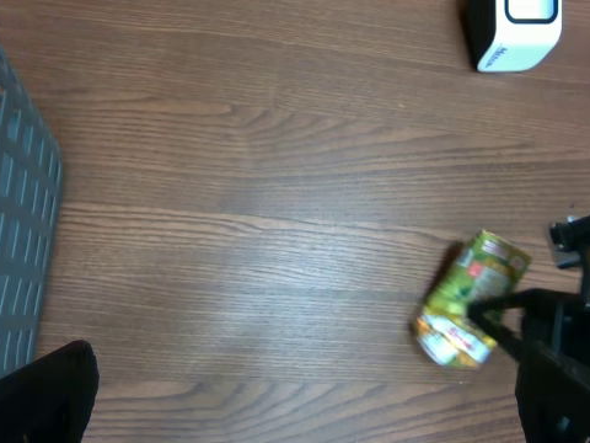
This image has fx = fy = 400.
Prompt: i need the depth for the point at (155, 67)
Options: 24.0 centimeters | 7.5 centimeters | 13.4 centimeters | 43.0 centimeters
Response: 43.0 centimeters

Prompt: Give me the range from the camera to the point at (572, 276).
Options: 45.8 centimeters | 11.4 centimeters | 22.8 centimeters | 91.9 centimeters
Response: 45.8 centimeters

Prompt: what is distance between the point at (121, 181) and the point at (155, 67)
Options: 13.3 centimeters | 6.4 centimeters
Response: 13.3 centimeters

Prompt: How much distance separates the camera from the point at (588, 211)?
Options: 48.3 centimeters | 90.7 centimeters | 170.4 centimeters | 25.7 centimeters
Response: 48.3 centimeters

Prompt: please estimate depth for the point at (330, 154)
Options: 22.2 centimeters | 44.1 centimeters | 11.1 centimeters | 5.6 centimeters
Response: 44.1 centimeters

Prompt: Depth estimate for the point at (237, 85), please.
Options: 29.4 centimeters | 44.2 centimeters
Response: 44.2 centimeters

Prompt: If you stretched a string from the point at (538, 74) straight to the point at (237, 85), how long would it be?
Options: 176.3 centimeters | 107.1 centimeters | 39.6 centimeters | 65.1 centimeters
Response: 39.6 centimeters

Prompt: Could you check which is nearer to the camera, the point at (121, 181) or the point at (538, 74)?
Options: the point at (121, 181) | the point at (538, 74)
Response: the point at (121, 181)

